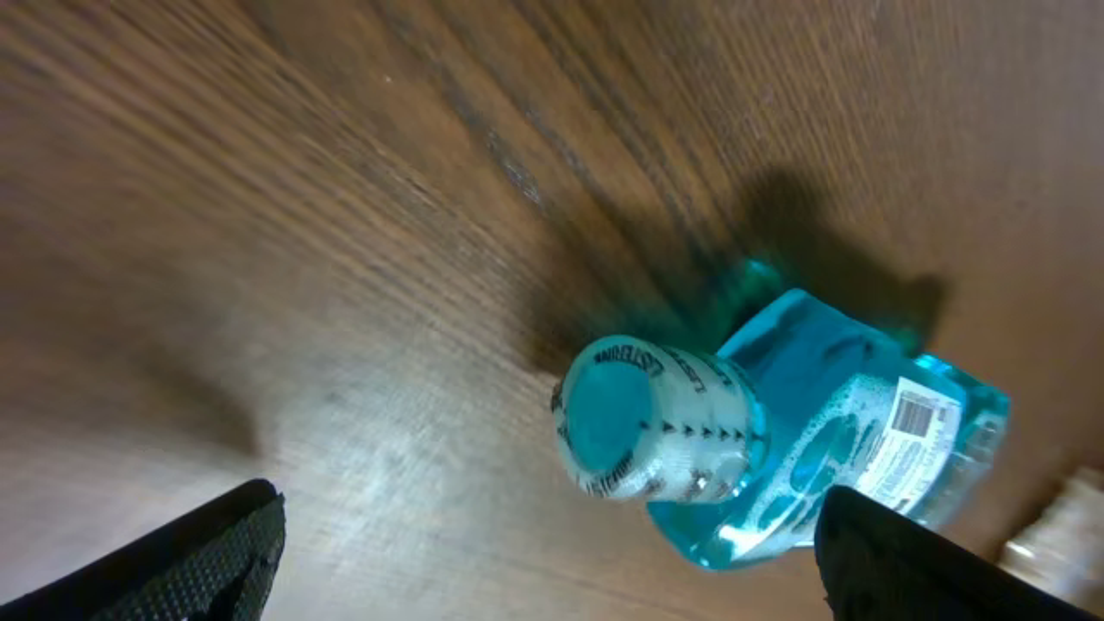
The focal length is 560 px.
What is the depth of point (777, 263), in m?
0.15
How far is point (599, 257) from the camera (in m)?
0.12
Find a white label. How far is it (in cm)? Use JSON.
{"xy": [915, 445], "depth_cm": 14.9}
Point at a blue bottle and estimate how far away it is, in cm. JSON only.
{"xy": [721, 437], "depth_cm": 11.0}
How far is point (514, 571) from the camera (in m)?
0.15
